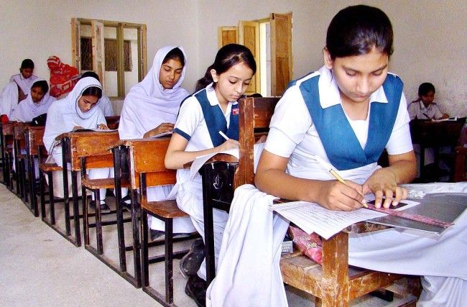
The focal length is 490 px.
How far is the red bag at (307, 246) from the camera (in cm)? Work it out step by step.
Opposite edges: (288, 229), (322, 252)
Actual size ≈ 11.7 cm
Size in the image = √((322 − 288)² + (252 − 229)²) = 41 px
Depth = focal length × actual size ÷ size in the image = 490 × 11.7 ÷ 41 = 139.8 cm
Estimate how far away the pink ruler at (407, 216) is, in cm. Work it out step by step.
Opposite edges: (363, 205), (449, 226)
Actual size ≈ 18.3 cm
Size in the image = √((449 − 363)² + (226 − 205)²) = 89 px
Depth = focal length × actual size ÷ size in the image = 490 × 18.3 ÷ 89 = 100.8 cm
